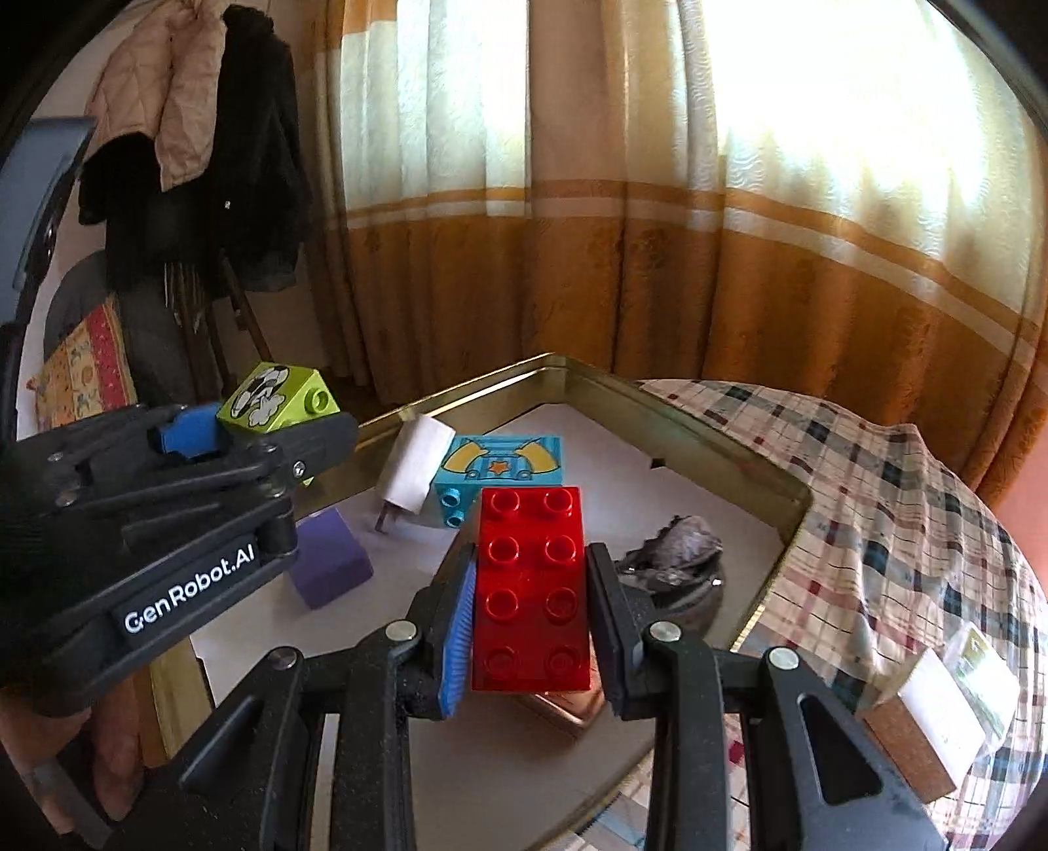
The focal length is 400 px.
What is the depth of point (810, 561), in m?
0.190
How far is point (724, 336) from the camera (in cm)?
56.1
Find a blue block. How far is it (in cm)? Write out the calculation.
Location: (478, 462)
Edge pixels: (434, 490), (560, 440)
Apparent span = √((560 - 434)² + (490 - 440)²) = 136 px
Physical span ≈ 7.0 cm
Depth = focal length · physical span / apparent span = 400 · 7.0 / 136 = 20.6 cm
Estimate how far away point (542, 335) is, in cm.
69.0
